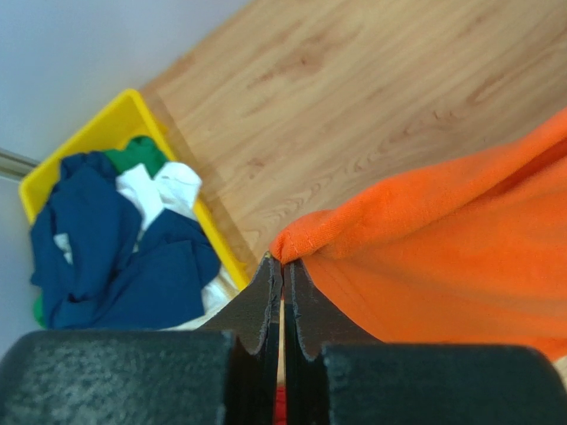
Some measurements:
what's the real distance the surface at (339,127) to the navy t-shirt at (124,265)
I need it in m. 0.329 m.
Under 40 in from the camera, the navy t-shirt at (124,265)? Yes.
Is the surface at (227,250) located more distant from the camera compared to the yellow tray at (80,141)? No.
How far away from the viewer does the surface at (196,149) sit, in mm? 575 mm.
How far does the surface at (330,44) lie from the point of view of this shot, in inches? 21.0 in.
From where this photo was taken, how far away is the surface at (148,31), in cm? 55.9 cm.
